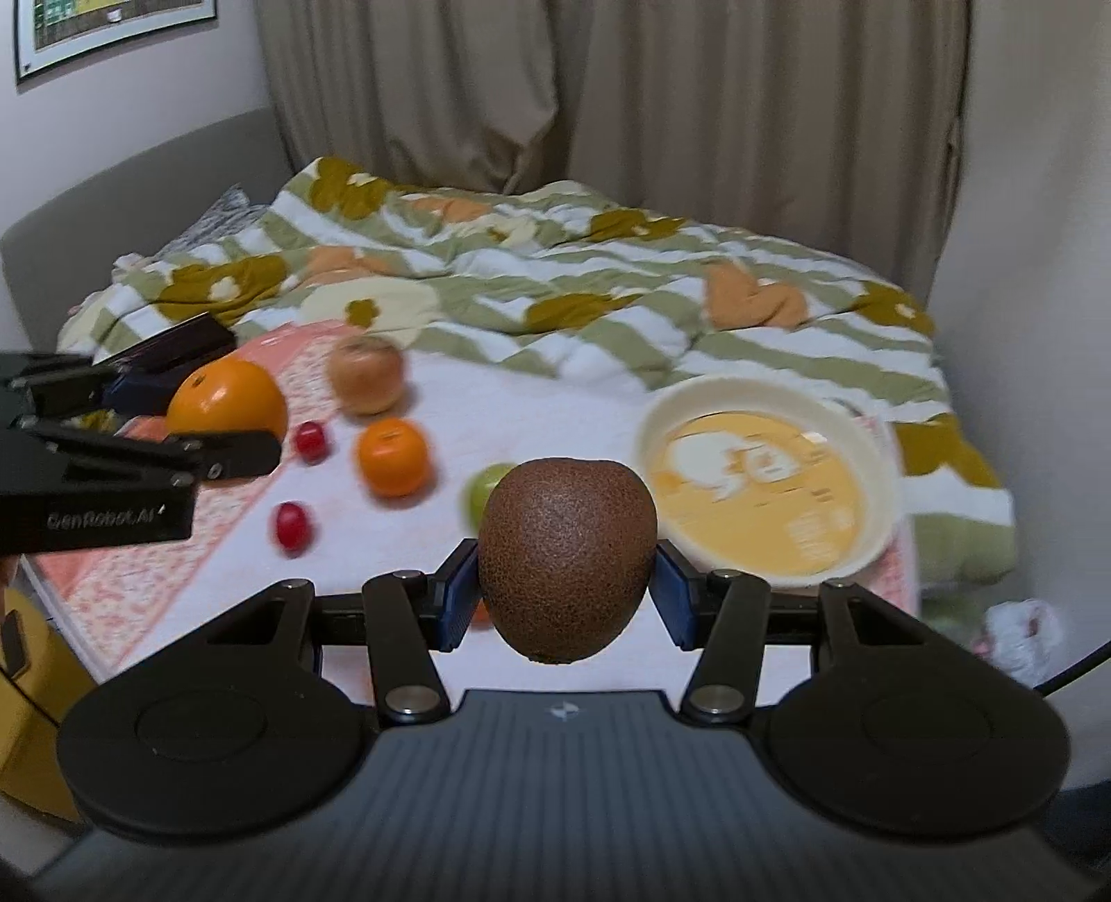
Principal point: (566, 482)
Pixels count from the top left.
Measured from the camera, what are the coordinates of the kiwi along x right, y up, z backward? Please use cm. (0.1, -2.3, -11.8)
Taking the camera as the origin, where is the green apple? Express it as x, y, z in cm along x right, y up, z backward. (-5.4, -3.6, -30.8)
